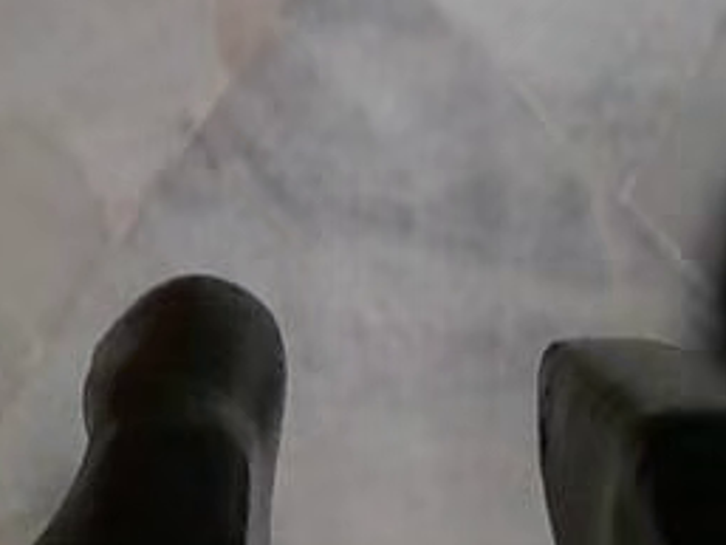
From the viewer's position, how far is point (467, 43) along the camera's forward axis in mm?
592

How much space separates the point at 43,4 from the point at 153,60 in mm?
67

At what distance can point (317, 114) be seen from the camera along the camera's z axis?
0.606 metres

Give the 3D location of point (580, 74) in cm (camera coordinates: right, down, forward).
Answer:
(11.0, -10.1, 59.1)

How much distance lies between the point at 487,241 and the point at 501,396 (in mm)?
86

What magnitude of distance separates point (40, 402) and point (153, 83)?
19.5 centimetres

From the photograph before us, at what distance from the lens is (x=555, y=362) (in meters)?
0.103

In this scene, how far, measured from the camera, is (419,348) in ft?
2.049

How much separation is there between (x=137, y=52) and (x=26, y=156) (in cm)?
8.6

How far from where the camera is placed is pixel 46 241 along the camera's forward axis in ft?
2.076

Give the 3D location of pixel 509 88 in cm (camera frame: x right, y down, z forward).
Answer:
(7.4, -9.4, 59.5)

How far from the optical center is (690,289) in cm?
60.6

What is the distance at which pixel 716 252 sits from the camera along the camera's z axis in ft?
1.979

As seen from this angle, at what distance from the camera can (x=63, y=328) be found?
25.24 inches

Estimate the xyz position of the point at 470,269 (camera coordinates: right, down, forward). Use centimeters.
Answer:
(5.6, -0.1, 61.5)

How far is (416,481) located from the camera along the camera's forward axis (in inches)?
25.09

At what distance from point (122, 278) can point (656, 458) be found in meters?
0.581
